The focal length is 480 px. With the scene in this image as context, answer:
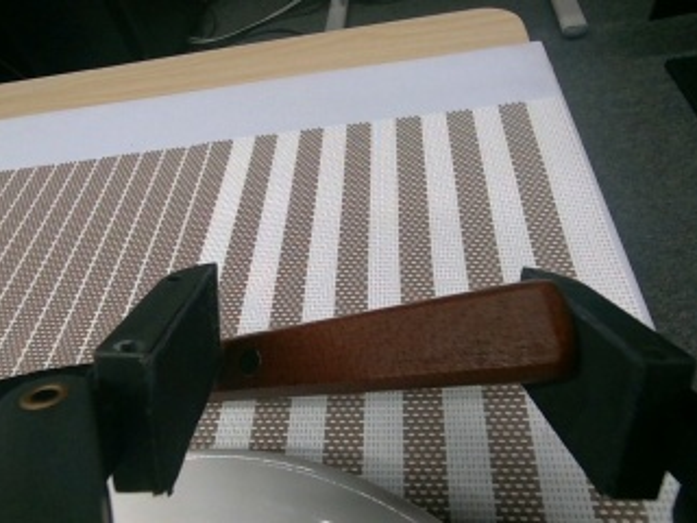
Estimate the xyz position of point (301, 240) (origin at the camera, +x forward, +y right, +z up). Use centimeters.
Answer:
(18.8, -1.9, 0.8)

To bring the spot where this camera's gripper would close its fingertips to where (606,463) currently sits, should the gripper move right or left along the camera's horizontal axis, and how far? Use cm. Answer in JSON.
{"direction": "right", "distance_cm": 3.7}

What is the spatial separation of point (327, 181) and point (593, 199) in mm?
103

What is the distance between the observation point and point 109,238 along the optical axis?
0.204 metres

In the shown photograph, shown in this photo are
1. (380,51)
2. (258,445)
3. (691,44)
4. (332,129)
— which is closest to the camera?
(258,445)

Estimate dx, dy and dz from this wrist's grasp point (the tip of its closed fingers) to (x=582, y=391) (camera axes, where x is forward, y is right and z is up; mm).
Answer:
(-34, 36, -15)

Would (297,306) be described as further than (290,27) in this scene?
No

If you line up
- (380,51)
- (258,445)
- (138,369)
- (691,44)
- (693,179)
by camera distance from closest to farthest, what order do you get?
(138,369), (258,445), (380,51), (693,179), (691,44)

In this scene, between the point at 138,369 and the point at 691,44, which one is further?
the point at 691,44

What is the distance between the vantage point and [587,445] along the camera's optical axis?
0.078m

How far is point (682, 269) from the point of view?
3.230 ft

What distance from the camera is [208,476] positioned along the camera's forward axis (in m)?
0.121

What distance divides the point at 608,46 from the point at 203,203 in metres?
1.600

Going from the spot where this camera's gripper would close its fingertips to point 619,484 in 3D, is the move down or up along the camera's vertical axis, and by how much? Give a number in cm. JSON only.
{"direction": "down", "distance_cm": 2.6}

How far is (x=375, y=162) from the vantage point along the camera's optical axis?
20.9 cm

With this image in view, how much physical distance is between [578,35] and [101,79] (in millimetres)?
1550

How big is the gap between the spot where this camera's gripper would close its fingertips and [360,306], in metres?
0.054

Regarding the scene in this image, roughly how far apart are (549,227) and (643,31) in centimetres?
164.8

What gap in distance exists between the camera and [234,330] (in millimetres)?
167

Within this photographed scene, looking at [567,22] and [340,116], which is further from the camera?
[567,22]

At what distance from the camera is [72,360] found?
0.553 ft

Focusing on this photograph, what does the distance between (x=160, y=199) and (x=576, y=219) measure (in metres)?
0.175

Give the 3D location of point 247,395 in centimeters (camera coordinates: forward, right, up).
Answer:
(12.9, -2.8, -3.7)

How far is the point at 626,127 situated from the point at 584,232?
126.9 centimetres

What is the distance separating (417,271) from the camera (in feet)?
0.563

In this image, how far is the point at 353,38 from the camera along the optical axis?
1.049 feet

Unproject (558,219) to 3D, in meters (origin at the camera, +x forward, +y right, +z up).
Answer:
(0.177, 0.076, 0.015)
